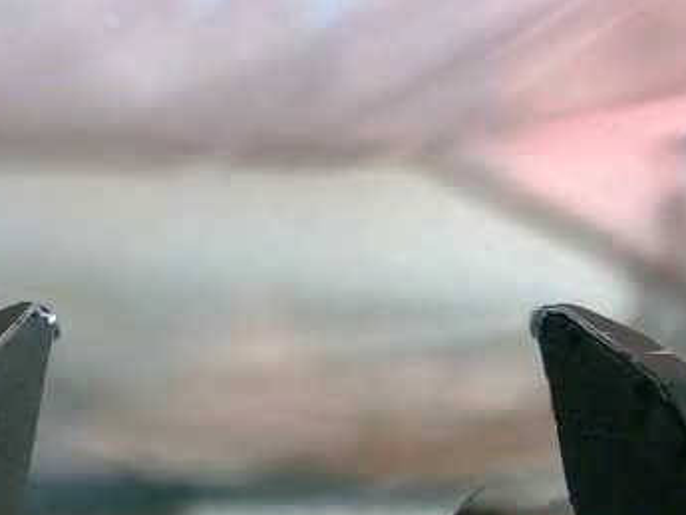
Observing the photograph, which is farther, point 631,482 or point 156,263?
point 156,263

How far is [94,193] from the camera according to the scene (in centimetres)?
19.5

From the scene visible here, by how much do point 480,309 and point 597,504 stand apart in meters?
0.17

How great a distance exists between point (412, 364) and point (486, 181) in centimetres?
6.7

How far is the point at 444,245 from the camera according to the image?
25.3cm

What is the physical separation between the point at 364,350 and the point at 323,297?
3.0 cm

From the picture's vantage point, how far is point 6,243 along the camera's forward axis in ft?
0.64

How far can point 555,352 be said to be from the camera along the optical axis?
0.11 meters

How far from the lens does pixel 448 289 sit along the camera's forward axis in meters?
0.26

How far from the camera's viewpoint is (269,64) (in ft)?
0.62

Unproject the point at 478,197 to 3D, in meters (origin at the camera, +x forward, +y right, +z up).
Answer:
(0.252, 0.040, 0.018)

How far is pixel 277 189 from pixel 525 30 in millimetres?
77

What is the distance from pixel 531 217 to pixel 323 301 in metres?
0.07

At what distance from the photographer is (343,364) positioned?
26.5 centimetres

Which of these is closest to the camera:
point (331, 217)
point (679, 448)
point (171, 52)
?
point (679, 448)

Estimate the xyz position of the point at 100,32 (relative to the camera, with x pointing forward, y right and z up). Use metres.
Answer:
(0.165, -0.051, 0.047)

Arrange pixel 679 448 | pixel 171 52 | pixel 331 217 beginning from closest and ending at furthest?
pixel 679 448 < pixel 171 52 < pixel 331 217

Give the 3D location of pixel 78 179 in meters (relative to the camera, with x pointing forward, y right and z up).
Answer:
(0.189, -0.064, 0.019)

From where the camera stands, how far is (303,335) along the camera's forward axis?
0.820ft

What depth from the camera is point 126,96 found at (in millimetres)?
177

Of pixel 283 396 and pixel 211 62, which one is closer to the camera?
pixel 211 62

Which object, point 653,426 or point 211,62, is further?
point 211,62
